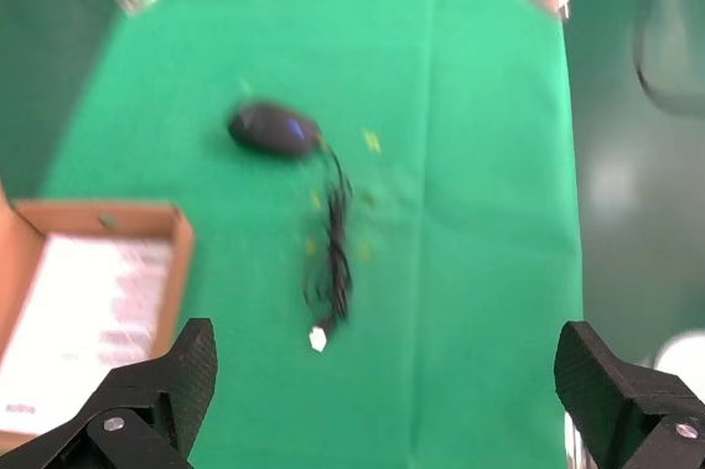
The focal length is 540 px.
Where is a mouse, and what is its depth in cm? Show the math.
Pixel: (269, 128)
Edges: (232, 115), (319, 144)
Apparent size = √((319 − 232)² + (144 − 115)²) = 92 px
Physical size ≈ 9.8 cm
Distance from the camera = focal length × physical size / apparent size = 540 × 9.8 / 92 = 57.5 cm
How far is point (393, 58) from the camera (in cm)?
63.9
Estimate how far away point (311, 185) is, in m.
0.569
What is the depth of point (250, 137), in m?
0.574
